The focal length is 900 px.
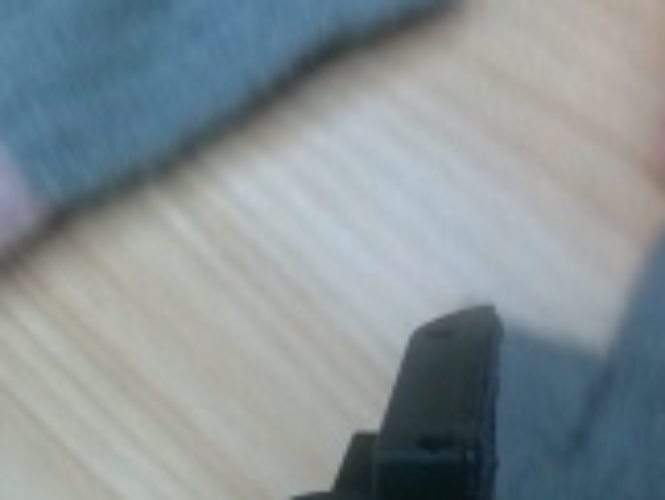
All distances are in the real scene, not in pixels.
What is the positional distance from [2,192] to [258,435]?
0.215 feet

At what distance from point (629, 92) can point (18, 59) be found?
0.12 m

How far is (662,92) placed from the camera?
0.19 metres

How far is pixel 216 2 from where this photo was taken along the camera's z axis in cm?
20.1

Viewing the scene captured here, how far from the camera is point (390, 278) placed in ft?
0.57

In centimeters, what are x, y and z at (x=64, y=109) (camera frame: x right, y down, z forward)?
(-4.9, -2.6, 18.8)

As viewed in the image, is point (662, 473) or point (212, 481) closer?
point (662, 473)

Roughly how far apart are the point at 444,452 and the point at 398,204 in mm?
114

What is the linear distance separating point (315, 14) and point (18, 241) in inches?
2.92

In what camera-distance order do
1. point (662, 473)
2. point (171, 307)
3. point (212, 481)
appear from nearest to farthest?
point (662, 473), point (212, 481), point (171, 307)

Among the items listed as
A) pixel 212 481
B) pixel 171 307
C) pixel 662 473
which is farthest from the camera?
pixel 171 307

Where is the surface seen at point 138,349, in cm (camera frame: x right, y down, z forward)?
(-3.4, 1.9, 17.3)

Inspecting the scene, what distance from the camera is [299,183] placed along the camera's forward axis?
0.19m

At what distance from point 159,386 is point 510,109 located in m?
0.09

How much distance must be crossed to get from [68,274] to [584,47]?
0.390ft

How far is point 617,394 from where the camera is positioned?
0.14m

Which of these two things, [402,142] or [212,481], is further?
[402,142]

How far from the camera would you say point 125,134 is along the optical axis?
18.8 centimetres

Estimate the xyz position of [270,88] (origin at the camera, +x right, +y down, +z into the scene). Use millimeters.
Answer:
(-12, -34, 203)

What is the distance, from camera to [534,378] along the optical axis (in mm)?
149

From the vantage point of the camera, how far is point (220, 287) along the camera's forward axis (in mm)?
178

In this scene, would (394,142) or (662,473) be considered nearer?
(662,473)

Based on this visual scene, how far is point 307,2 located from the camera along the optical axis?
198mm
